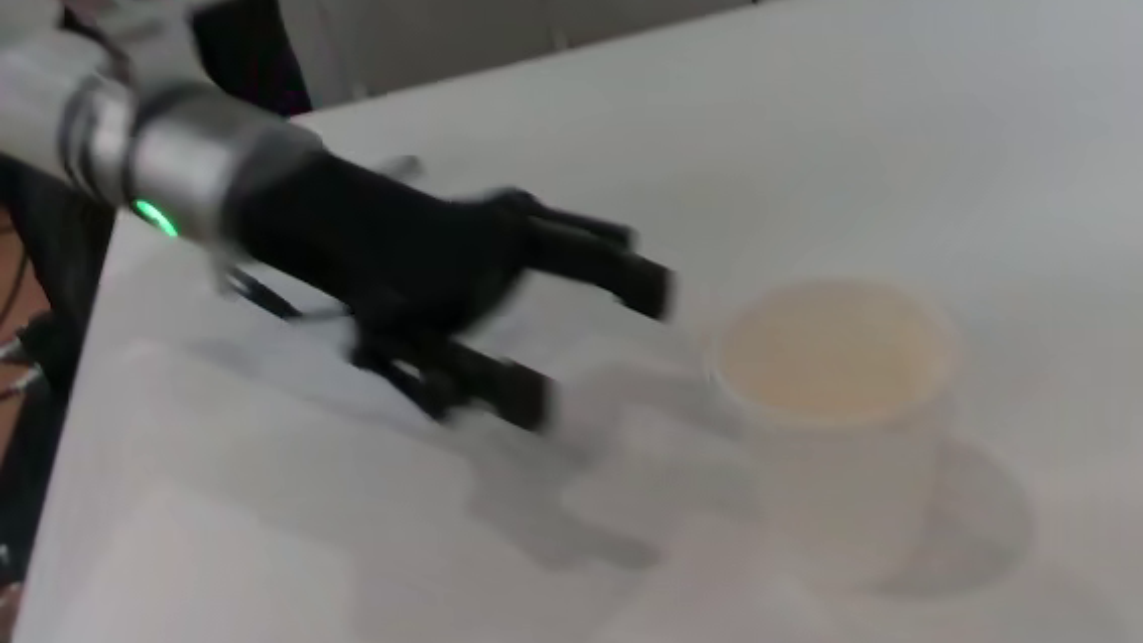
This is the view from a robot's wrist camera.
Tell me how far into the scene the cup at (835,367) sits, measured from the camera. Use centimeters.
Roughly 42.1cm.
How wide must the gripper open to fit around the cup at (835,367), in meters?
Roughly 0.066m.
